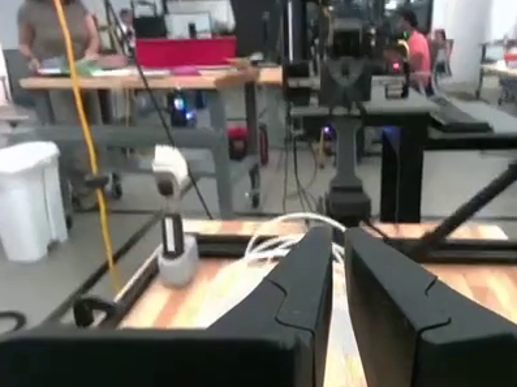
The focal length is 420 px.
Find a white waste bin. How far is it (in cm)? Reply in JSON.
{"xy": [17, 170], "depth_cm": 235.7}
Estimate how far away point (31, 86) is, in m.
2.490
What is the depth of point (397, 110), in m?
1.331
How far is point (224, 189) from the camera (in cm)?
262.1
